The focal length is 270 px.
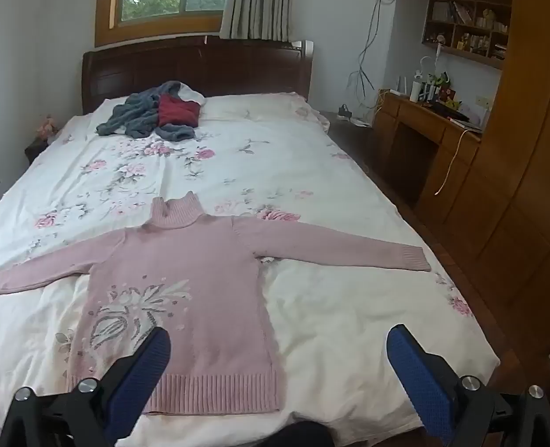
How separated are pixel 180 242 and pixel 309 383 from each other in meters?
0.487

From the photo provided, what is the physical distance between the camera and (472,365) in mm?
441

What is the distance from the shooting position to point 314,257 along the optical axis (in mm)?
668

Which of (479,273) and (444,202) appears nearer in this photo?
(479,273)

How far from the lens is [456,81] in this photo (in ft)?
6.123

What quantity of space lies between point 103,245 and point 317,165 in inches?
34.45

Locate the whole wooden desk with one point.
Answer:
(427, 127)

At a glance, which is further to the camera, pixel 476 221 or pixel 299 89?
pixel 299 89

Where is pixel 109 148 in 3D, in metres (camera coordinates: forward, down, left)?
(1.154, -0.403, 0.839)

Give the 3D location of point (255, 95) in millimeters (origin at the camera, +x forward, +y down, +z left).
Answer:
(1743, -908, 136)

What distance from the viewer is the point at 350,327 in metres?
0.508

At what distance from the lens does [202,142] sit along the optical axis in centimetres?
123.3

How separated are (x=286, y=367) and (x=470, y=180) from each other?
5.299 ft

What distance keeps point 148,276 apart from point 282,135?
103.8 cm

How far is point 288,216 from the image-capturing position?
2.613ft

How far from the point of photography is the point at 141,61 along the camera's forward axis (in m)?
1.566

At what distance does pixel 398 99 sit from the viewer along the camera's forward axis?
1.961m

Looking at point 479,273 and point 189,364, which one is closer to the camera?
point 189,364
